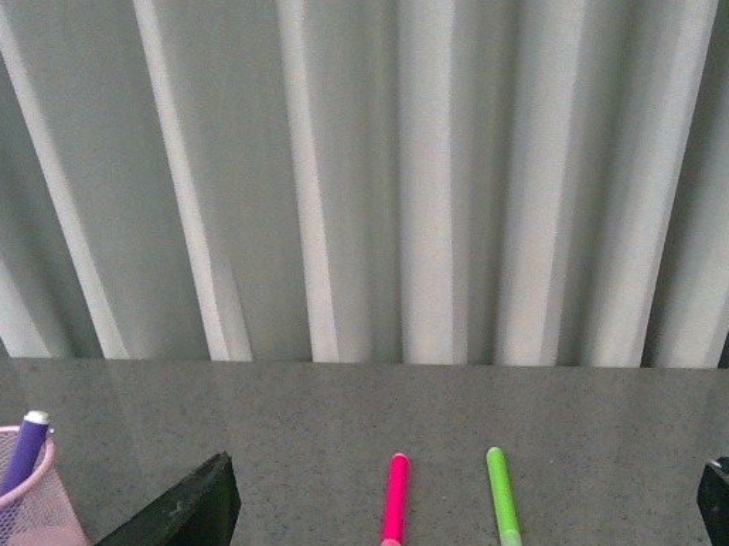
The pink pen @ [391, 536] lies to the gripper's left.
